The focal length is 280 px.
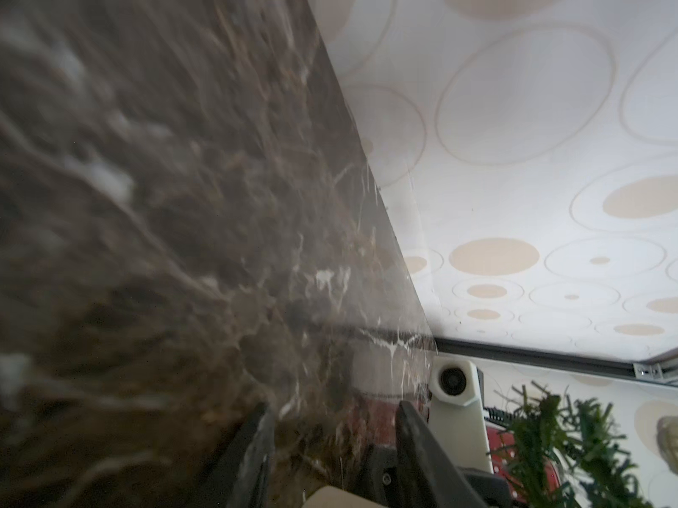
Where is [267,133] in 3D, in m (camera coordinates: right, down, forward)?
(-0.023, -0.037, 0.092)

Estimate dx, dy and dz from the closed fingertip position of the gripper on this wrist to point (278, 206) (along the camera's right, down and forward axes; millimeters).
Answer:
(-19, -66, 3)

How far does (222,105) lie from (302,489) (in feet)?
0.45

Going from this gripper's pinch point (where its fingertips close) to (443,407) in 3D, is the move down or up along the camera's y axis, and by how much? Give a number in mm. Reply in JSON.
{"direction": "down", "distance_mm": 61}

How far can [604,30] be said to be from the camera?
0.507ft

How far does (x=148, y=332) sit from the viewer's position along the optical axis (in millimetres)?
58

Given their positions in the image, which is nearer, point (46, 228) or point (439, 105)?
point (46, 228)

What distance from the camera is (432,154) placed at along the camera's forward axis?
0.25 m

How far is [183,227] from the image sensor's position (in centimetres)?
6.5

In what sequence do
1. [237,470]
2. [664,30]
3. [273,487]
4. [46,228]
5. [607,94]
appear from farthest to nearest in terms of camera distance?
[607,94] → [664,30] → [273,487] → [237,470] → [46,228]

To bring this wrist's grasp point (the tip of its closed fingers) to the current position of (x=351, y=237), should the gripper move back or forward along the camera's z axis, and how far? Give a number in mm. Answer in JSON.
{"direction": "forward", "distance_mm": 66}

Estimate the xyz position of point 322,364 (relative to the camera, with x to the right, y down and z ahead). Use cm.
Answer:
(-0.8, 4.8, 13.2)

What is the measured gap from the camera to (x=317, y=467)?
0.428 feet

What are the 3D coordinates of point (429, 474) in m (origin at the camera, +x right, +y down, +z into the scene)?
(0.021, 0.047, 0.065)

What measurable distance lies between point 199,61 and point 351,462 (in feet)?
0.65

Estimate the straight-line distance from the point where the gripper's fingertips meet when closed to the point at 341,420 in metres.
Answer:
0.07

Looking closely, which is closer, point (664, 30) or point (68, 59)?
point (68, 59)

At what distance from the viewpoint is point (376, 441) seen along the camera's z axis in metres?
0.22

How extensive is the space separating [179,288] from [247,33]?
0.232 ft

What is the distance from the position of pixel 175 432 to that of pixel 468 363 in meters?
0.22

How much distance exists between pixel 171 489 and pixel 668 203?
37.7cm

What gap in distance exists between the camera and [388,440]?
0.26m

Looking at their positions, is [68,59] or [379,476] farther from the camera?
[379,476]

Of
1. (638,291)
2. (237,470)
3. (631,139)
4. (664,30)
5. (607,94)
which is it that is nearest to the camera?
(237,470)

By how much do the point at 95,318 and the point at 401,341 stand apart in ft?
0.94

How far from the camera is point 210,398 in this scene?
0.241 feet

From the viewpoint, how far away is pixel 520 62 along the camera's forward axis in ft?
0.57
